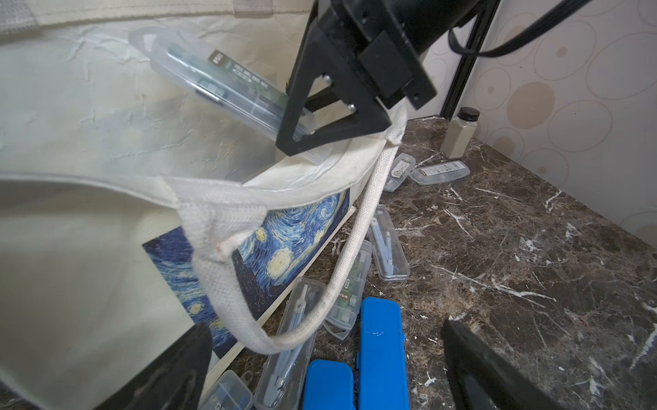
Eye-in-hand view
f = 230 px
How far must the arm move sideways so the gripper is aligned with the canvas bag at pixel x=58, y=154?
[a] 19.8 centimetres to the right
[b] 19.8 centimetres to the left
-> b
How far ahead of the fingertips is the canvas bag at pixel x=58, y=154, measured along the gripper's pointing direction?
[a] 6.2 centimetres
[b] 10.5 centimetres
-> b
